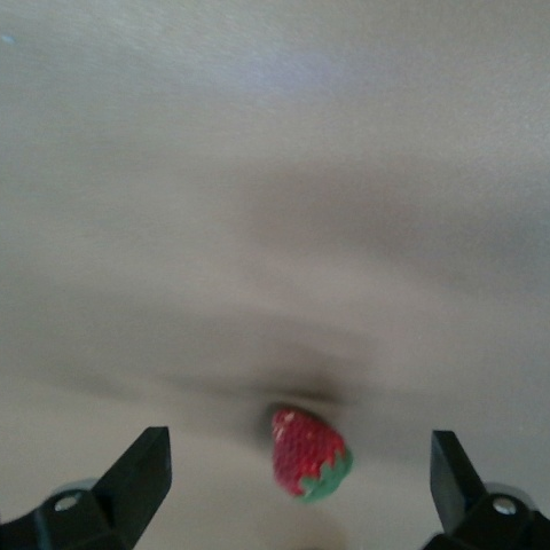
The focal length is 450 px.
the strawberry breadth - 3 centimeters
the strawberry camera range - 17 centimeters
